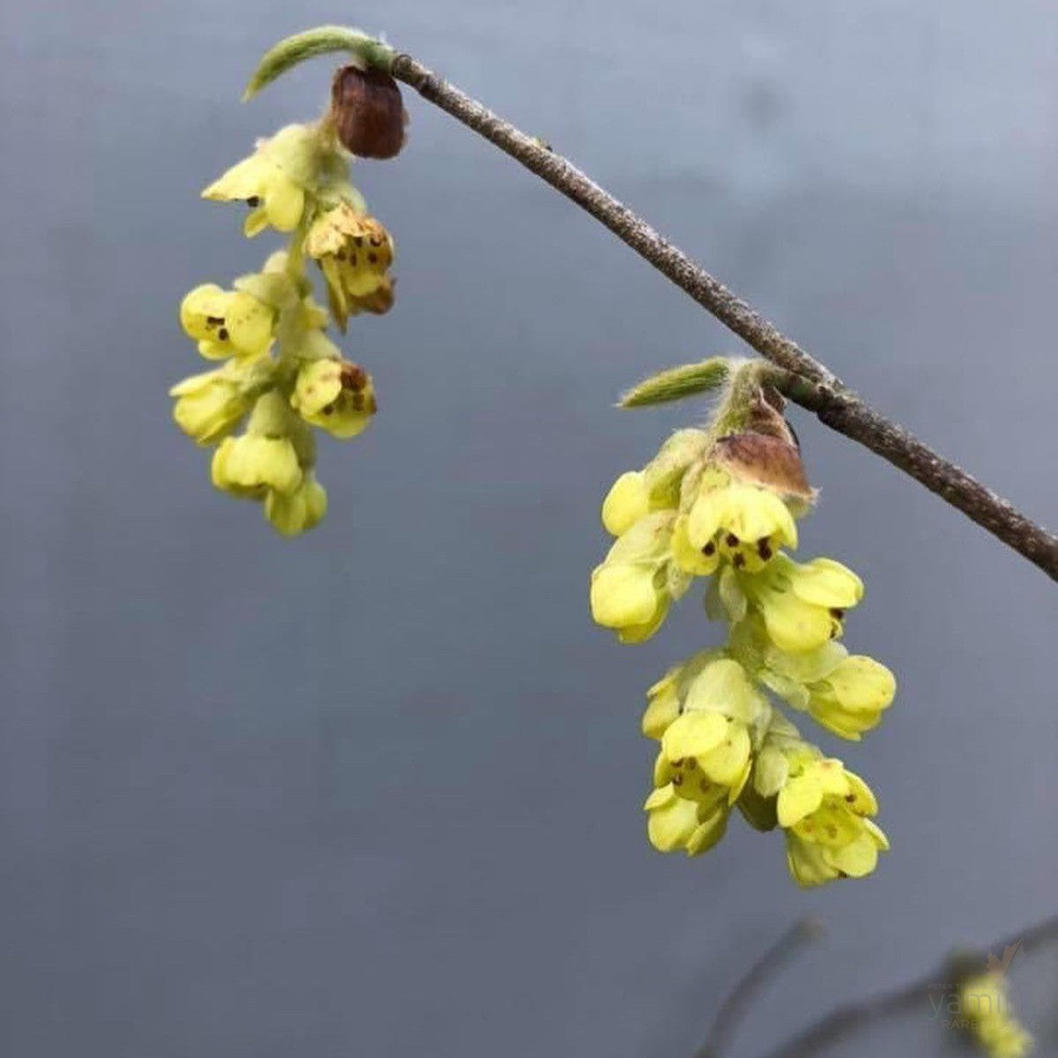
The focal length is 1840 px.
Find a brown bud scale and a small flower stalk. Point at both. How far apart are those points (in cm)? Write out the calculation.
Brown bud scale: pixel (367, 112), depth ~ 14.2 cm
Small flower stalk: pixel (763, 649), depth ~ 13.2 cm
Offset in the image plane ~ 5.0 cm
Depth offset = 14.2 - 13.2 = 1.0 cm
Straight-line distance = sqrt(offset in the image plane**2 + depth offset**2) = sqrt(5.0**2 + 1.0**2) = 5.1 cm
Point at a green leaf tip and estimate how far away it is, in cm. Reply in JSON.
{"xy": [317, 47], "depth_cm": 13.6}
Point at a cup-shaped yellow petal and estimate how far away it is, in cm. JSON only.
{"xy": [349, 256], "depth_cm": 14.4}
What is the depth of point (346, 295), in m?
0.146
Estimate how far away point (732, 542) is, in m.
0.125
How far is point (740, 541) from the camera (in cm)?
12.4
